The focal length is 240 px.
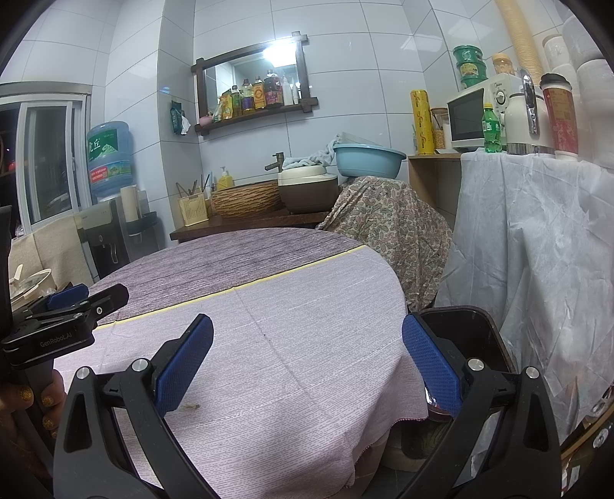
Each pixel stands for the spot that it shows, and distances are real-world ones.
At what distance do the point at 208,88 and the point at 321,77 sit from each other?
737 millimetres

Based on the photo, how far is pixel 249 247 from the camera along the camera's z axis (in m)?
0.616

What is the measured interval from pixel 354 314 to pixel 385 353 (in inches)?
3.20

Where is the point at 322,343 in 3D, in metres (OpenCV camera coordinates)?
(0.017, 0.109, 0.256)

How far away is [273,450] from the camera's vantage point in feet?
0.442

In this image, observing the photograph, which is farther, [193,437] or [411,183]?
[411,183]

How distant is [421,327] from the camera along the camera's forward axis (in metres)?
0.090

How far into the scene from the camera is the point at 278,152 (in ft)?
4.303

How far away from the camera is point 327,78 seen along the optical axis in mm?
1127

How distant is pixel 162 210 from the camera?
1.068 metres

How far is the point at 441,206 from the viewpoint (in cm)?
122.0

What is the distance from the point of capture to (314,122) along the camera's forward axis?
123.3 cm

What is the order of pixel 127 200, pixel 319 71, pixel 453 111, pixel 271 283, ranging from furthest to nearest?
pixel 319 71, pixel 127 200, pixel 453 111, pixel 271 283

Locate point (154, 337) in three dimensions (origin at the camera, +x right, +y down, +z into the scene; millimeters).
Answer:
(-228, 133, 279)

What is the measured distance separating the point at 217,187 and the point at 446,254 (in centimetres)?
130.0

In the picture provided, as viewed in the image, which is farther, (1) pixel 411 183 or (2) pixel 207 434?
(1) pixel 411 183

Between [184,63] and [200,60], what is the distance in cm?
11.5

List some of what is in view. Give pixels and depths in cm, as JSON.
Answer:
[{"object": "dark bin", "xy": [467, 338], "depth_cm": 47.1}]
